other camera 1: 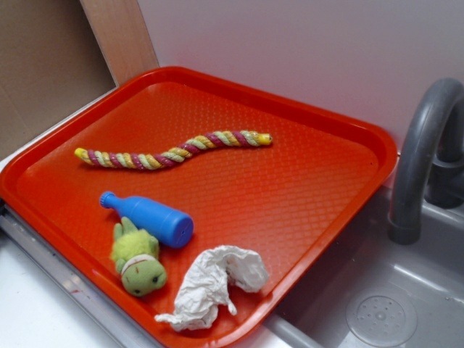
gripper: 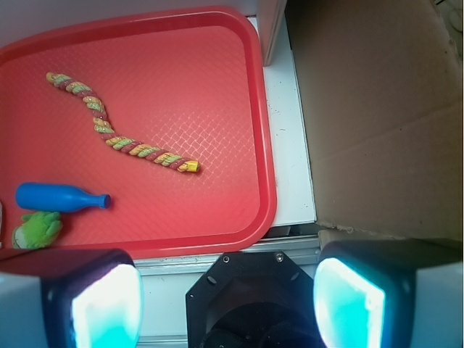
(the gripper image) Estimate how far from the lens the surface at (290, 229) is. Approximately 279 mm.
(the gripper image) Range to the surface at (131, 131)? Approximately 292 mm.
